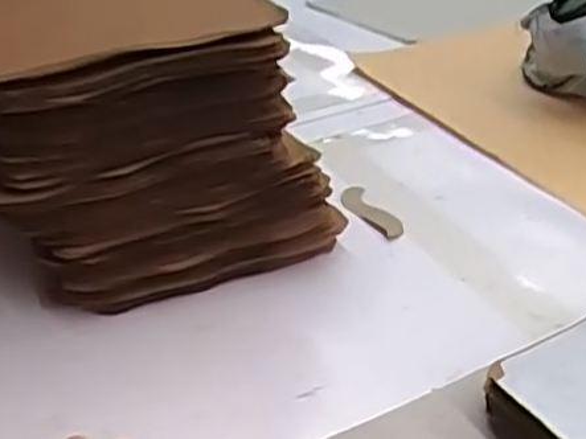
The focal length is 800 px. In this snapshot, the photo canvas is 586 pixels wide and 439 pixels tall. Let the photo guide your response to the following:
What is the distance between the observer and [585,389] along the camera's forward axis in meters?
0.401

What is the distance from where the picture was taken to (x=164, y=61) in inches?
17.63

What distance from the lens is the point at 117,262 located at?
0.494 m

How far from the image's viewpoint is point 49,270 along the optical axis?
493 millimetres

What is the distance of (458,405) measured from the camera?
1.421 ft

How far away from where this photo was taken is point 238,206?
0.510 metres

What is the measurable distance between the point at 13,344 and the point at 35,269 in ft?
0.156

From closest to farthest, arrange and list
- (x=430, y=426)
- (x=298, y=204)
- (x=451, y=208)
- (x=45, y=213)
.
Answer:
(x=430, y=426) < (x=45, y=213) < (x=298, y=204) < (x=451, y=208)

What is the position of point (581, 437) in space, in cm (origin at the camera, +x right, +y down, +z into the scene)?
(13.6, 10.3, 37.1)

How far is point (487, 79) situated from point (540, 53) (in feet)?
0.277

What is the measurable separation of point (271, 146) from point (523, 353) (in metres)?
0.199

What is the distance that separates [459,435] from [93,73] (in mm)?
278

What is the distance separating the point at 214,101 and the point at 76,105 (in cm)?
7.8

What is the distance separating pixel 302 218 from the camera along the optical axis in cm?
53.5

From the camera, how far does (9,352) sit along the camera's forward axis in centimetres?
49.0

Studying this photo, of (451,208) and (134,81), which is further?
(451,208)

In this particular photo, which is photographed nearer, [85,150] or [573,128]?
[85,150]

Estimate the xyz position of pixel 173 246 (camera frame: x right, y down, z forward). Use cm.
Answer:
(-7.5, 1.7, 50.3)

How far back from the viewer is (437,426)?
419 mm

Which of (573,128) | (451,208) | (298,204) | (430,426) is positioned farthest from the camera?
(573,128)

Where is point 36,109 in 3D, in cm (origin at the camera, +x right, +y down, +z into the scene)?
(-13.9, -6.0, 43.8)

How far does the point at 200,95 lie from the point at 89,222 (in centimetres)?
10.1

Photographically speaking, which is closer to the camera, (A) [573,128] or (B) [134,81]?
(B) [134,81]
